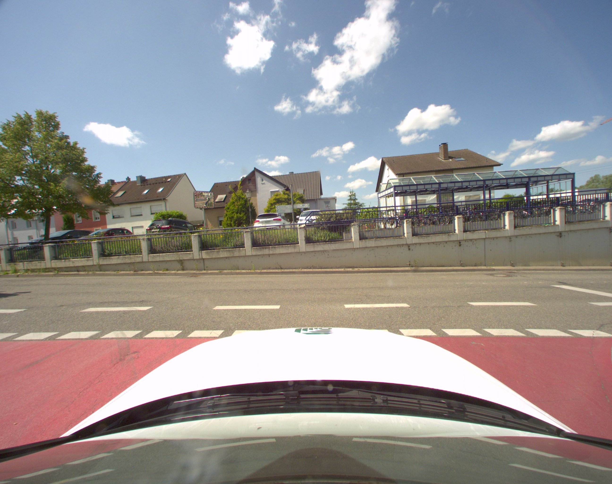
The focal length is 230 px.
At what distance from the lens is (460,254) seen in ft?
36.8

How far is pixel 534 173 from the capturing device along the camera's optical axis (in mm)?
14718

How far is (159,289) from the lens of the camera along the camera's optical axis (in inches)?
294

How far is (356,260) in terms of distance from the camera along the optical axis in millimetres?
11052

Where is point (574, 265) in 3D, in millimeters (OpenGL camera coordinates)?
(13258, -1245, -11475)

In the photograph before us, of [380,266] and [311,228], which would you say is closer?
[380,266]

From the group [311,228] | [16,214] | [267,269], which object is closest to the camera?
[267,269]

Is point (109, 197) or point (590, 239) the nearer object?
point (590, 239)

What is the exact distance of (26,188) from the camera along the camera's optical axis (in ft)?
41.7

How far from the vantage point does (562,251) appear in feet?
37.4

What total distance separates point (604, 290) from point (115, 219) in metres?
49.6

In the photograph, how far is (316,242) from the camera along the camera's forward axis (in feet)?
36.7

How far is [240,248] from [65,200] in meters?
11.6

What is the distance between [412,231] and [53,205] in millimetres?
20450

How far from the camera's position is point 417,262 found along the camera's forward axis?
1113 centimetres

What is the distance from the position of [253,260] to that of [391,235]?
270 inches

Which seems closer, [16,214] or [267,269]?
[267,269]

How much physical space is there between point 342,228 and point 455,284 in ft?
18.0

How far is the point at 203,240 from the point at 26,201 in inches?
536

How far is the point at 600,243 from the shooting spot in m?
11.5

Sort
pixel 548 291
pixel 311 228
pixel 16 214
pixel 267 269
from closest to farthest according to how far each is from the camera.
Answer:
pixel 548 291 < pixel 267 269 < pixel 311 228 < pixel 16 214

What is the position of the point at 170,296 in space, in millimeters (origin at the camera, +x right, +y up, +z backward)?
(-3920, -1527, -6412)

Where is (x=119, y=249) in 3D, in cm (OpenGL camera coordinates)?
(-991, -45, -1190)
